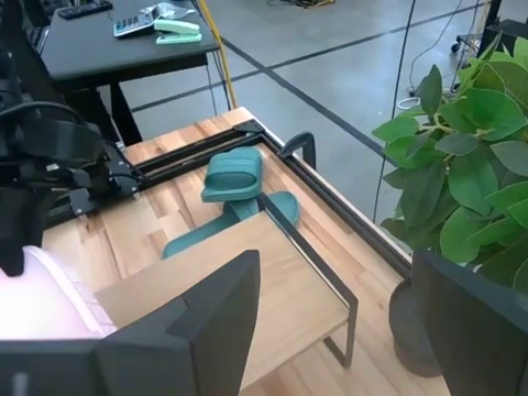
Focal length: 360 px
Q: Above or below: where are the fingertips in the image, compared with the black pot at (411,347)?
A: Above
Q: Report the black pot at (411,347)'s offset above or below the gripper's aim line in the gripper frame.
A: 26.2 centimeters down
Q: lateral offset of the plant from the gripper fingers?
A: 10.6 centimeters right
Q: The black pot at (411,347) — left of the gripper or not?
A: Nope
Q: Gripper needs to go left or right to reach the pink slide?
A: Left
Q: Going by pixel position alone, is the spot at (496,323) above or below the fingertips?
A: Below
